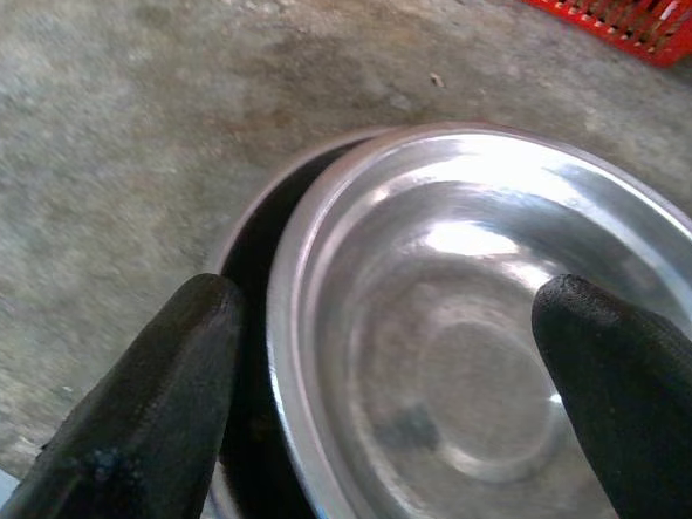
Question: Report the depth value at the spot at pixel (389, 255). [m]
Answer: 0.157

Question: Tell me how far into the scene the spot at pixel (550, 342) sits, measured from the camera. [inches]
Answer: 3.7

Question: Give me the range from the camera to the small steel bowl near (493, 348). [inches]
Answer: 6.3

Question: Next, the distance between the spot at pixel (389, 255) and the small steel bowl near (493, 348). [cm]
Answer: 4.7

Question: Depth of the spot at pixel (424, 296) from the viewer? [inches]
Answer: 6.3

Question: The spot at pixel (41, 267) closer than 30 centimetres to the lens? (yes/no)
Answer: Yes.

